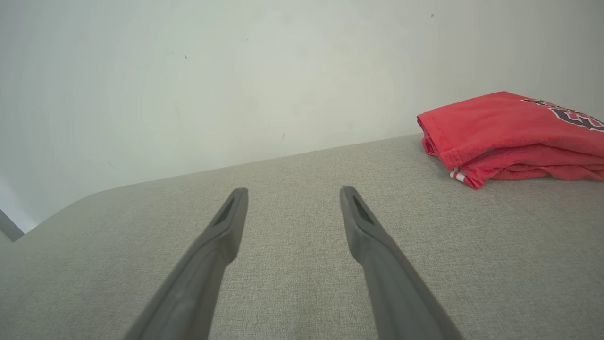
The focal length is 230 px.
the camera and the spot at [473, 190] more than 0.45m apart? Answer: No.
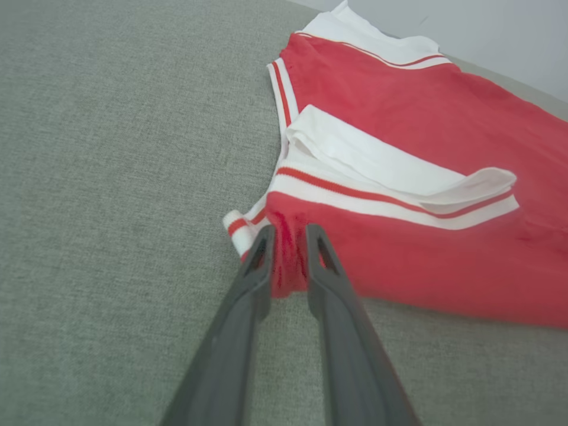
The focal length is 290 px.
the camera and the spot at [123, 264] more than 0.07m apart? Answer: Yes.
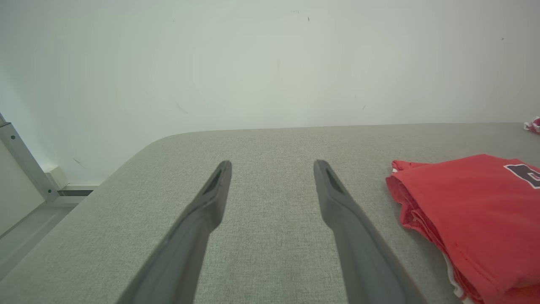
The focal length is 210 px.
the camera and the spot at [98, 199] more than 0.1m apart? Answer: Yes.
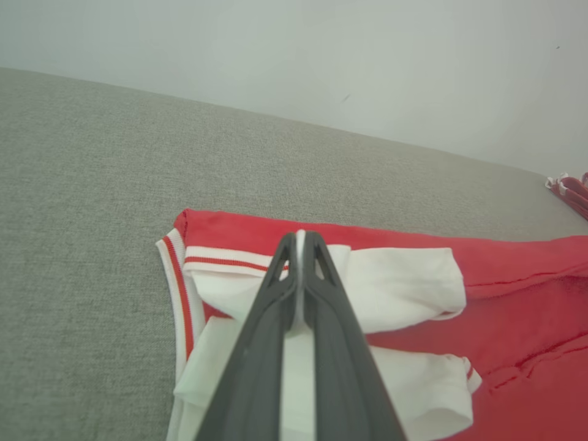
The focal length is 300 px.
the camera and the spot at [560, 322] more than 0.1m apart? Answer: Yes.
